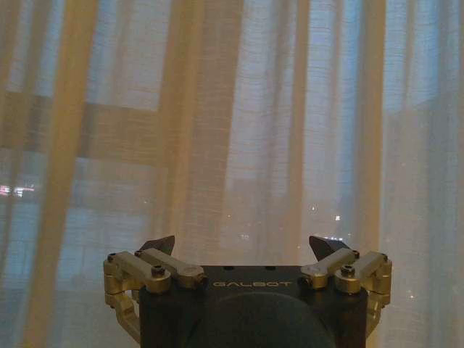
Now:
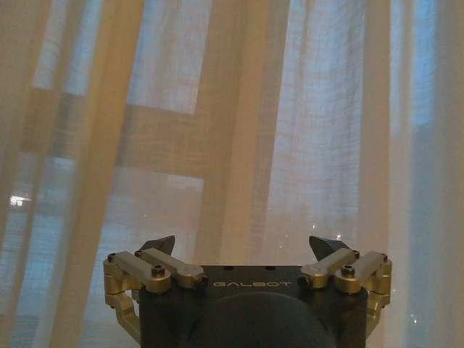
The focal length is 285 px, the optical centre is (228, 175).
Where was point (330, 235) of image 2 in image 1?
[245, 209]
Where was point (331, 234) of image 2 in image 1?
[245, 209]
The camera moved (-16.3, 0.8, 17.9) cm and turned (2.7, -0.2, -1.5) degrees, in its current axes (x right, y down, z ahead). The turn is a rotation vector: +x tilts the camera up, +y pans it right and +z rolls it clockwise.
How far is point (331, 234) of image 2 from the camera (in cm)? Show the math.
In image 1: (245, 209)
Lens distortion: small
Corrected for the turn = (245, 209) rotated by (-2.7, 0.2, 1.5) degrees = (245, 223)
Parallax in x = 245 - 331 = -86 px
Pixels from centre = 245 - 228 = 17 px
Depth = (focal length × move right - pixels from centre × move ahead) / parallax = (285 × (-16.3) - 17 × 17.9) / (-86) = (-4645.5 - 304.3) / (-86) = -4949.8 / (-86) = 57.6 cm
